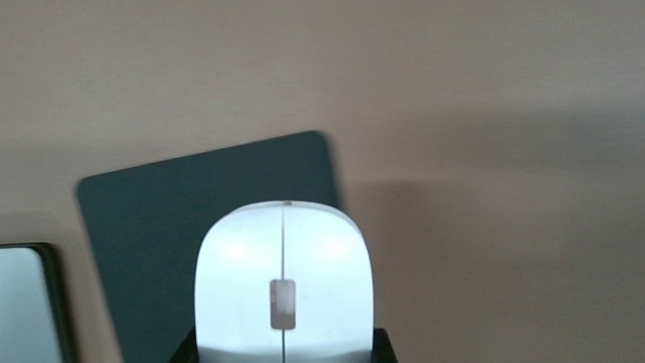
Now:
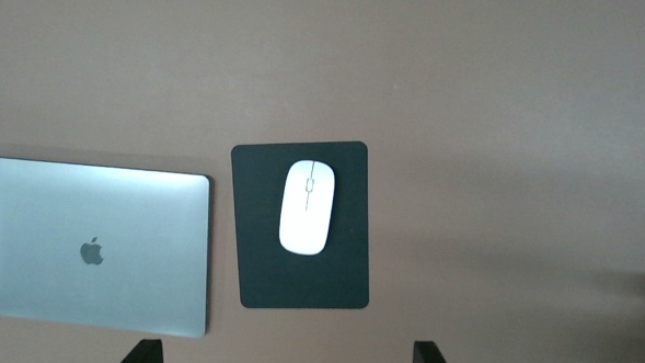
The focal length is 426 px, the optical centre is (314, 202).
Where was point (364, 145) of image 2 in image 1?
[318, 134]
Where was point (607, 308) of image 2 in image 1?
out of view
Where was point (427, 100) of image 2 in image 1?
[442, 6]
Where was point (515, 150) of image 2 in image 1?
out of view
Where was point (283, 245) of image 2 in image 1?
hidden
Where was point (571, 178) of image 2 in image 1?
out of view
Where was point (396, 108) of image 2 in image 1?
[376, 37]
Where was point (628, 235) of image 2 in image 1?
out of view
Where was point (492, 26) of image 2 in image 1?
out of view
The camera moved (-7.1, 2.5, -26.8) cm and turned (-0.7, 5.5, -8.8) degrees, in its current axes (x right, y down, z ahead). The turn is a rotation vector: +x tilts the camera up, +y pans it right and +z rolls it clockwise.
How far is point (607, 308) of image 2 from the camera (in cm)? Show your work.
Same point in image 1: out of view, so can't triangulate
Depth by eye ≈ 51.3 cm
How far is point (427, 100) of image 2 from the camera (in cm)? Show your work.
Same point in image 1: (442, 6)
Lens distortion: small
Without the rotation = (442, 6) rotated by (0.7, -5.5, 8.8) degrees = (427, 23)
Shift in y = 23 − 100 = -77 px
Pixels from centre = 23 − 202 = -179 px
Depth = (focal length × move down − pixels from centre × move ahead) ÷ shift = (426 × 2.5 − (-179) × (-26.8)) ÷ (-77) = (1065 − 4797.2) ÷ (-77) = -3732.2 ÷ (-77) = 48.5 cm
